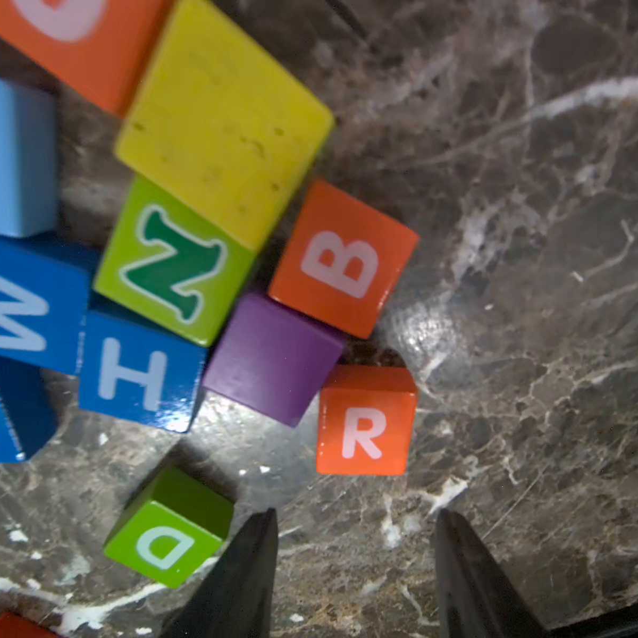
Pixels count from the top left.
In which lateral direction, left or right, does the blue cube seen at (20,284) sit relative to the gripper? Tell me briefly.
Answer: Pretty sure it's left.
is it lined up with the green block seen at (169,532) within 5 cm or not
Reply YES or NO.
Answer: NO
How far above or below the gripper's pointing line does the blue cube seen at (20,284) sit in the in-hand camera? Tell me briefly.
Answer: Target offset 5.8 cm up.
Distance the end effector must still advance to come level with the green block seen at (169,532)? Tell me briefly.
Answer: Still 1.5 cm.
